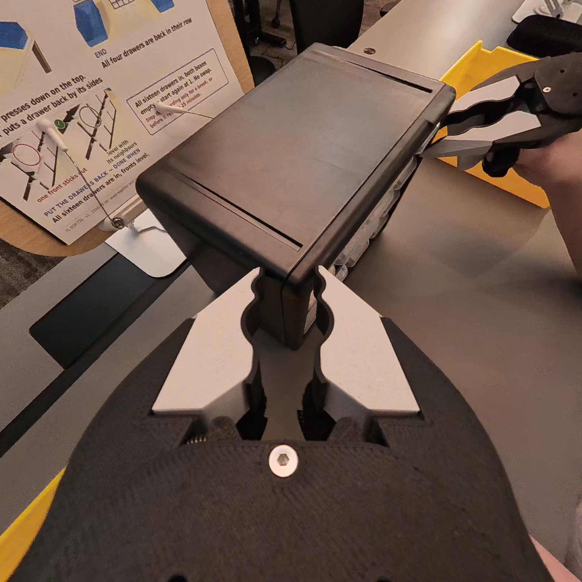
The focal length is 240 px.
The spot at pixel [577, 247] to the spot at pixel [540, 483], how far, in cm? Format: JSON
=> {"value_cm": 30.9}
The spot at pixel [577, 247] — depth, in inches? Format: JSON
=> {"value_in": 13.3}
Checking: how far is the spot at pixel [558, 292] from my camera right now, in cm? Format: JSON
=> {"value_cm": 37.6}
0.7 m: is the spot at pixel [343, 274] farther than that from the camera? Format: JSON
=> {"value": false}
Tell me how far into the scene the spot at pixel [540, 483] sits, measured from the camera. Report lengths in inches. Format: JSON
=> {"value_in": 11.1}
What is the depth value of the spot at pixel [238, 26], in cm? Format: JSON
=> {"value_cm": 152.1}
